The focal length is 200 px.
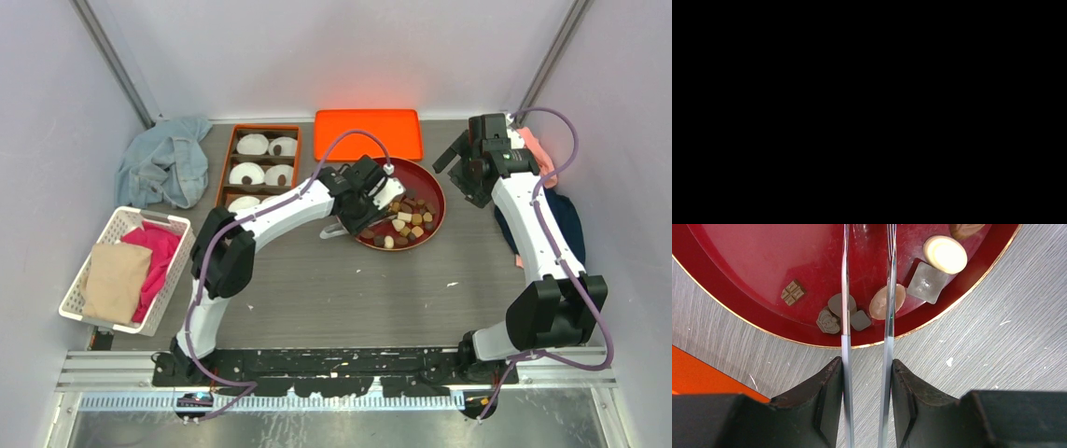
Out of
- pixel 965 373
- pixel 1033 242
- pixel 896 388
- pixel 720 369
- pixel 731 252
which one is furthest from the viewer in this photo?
pixel 720 369

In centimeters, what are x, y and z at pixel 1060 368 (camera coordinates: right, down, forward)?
(19.9, 3.3, 20.7)

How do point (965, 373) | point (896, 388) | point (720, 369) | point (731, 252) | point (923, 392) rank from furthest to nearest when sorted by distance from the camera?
point (720, 369)
point (965, 373)
point (731, 252)
point (896, 388)
point (923, 392)

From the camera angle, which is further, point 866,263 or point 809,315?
point 809,315

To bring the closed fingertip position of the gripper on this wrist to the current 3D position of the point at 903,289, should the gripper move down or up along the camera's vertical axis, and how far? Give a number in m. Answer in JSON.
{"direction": "up", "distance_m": 0.058}

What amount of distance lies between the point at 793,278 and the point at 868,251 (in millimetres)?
77

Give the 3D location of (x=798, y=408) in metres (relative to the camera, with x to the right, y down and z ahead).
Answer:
(-0.019, 0.020, 0.055)

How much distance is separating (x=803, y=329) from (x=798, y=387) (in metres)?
0.126

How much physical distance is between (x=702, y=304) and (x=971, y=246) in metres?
0.276

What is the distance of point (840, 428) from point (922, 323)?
18.6cm

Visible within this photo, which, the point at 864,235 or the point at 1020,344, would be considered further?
the point at 1020,344

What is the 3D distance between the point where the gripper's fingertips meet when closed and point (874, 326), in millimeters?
59

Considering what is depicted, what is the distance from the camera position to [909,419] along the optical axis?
2.71 inches

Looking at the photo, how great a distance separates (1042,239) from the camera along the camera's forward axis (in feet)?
0.534

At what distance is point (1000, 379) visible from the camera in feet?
0.720

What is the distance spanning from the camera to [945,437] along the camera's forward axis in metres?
0.046

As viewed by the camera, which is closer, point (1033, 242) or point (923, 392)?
point (923, 392)

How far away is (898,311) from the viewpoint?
0.194m

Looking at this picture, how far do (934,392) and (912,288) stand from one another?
0.109 meters

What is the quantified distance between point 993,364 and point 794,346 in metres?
0.220

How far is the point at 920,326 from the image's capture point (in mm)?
174

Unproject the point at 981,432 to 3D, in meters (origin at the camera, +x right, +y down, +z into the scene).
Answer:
(0.018, 0.015, 0.032)

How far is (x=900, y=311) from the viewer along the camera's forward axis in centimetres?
19.4

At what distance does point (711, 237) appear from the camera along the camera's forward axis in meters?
0.186

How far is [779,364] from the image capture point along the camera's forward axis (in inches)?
9.56

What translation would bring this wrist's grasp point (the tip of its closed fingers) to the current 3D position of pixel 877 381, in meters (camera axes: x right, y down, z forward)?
(0.012, 0.035, 0.089)

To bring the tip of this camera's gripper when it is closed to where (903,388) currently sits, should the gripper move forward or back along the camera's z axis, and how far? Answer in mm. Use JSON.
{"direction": "back", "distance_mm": 61}
